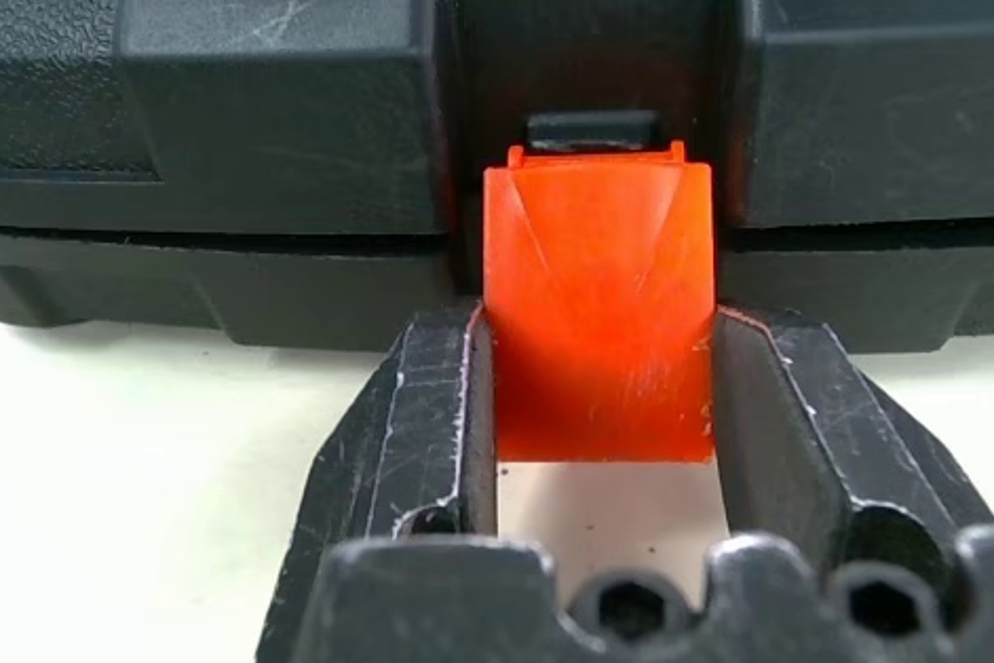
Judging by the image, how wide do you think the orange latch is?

27 mm

